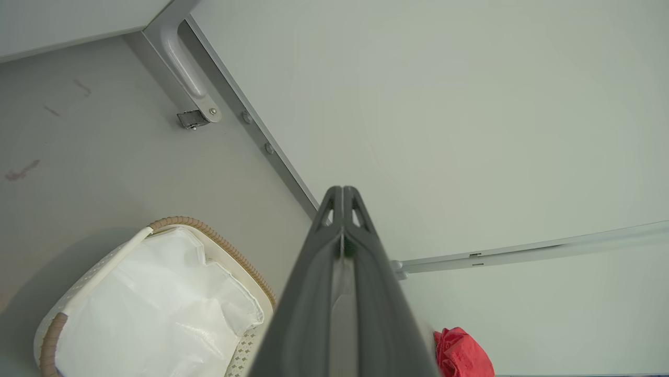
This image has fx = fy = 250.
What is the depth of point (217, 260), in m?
0.421
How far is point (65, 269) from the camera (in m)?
0.336
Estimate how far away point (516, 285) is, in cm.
86.2
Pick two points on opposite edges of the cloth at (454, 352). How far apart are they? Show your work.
Actual span ≈ 11.5 cm
Edge pixels: (436, 352), (484, 352)
Span in the image = 484 - 436 = 48 px
